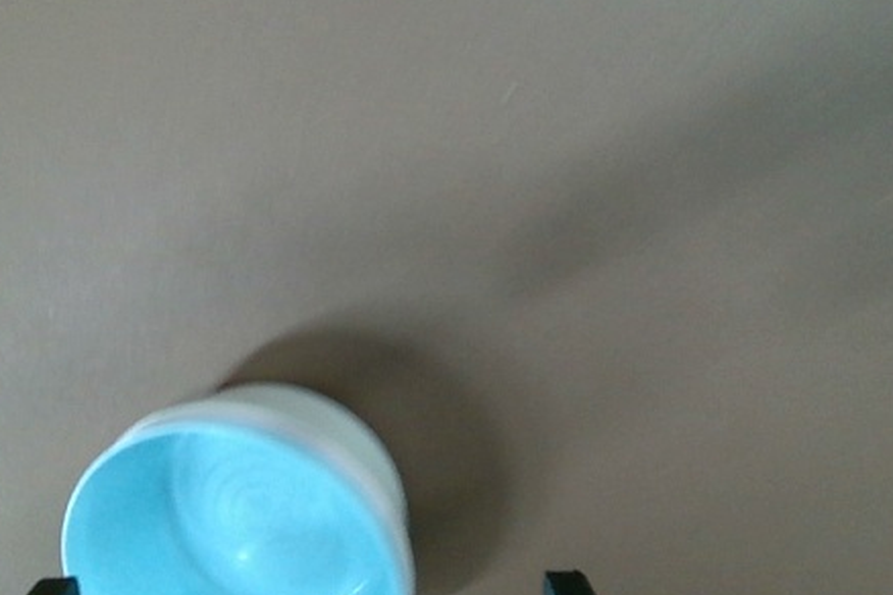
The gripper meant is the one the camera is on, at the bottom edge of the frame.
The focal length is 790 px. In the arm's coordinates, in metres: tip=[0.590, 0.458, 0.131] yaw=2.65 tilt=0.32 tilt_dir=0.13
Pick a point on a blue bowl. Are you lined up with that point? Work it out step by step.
Blue bowl: at (241, 593)
Spot straight below the gripper: (426, 363)
Error right in the picture ≈ -0.063 m
Error up in the picture ≈ -0.087 m
Picture right, in the arm's axes = (cos(yaw), sin(yaw)) = (cos(2.65), sin(2.65)) = (-0.882, 0.472)
Picture up, in the arm's axes = (-sin(yaw), cos(yaw)) = (-0.472, -0.882)
Move = error right × picture right + error up × picture up = -0.063 × (-0.882, 0.472) + (-0.087) × (-0.472, -0.882) = (0.097, 0.047) m
Target = tip + move = (0.590, 0.458) + (0.097, 0.047) = (0.687, 0.505) m
Length of the move = √(0.097² + 0.047²) = 0.108 m
Lined up (within 0.02 m)? 0.108 ≥ 0.02, so no
